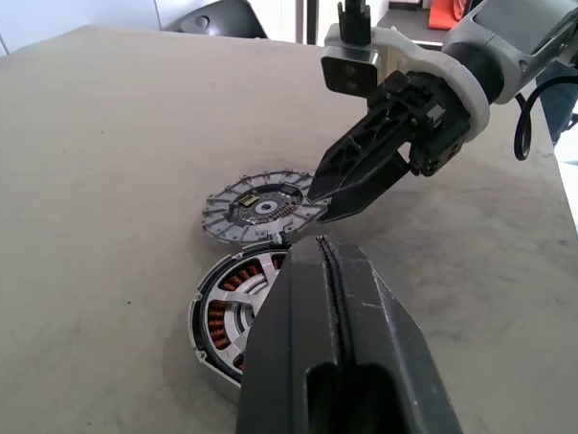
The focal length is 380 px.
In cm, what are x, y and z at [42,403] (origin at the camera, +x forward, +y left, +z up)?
(17.5, 11.7, -8.9)

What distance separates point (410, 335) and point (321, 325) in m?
0.015

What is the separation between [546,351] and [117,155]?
362 mm

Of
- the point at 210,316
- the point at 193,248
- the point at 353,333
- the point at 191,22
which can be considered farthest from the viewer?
the point at 191,22

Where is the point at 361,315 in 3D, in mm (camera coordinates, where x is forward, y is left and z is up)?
(65, -12, -17)

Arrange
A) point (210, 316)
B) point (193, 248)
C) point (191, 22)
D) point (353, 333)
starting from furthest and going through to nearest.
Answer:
point (191, 22), point (193, 248), point (210, 316), point (353, 333)

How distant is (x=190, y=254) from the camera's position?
0.249 metres

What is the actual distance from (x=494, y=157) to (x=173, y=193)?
284 millimetres

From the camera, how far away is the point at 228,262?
0.214 metres

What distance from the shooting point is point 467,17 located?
23.5 centimetres

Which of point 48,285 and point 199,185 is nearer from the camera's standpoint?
point 48,285

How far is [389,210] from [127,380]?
19.7 cm

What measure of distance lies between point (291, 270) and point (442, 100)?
0.180 meters

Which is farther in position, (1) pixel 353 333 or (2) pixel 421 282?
(2) pixel 421 282

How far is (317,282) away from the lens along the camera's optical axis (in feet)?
0.236

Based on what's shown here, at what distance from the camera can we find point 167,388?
17.8 centimetres

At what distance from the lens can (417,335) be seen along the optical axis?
6.5 centimetres

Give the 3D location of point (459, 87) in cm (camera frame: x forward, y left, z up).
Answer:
(21.1, -9.6, 7.3)

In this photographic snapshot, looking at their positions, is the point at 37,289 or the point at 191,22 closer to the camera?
the point at 37,289

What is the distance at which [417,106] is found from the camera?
21.1 centimetres

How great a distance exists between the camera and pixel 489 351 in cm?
19.2

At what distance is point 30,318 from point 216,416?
12.9 cm

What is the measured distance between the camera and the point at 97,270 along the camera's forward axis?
24.2 cm
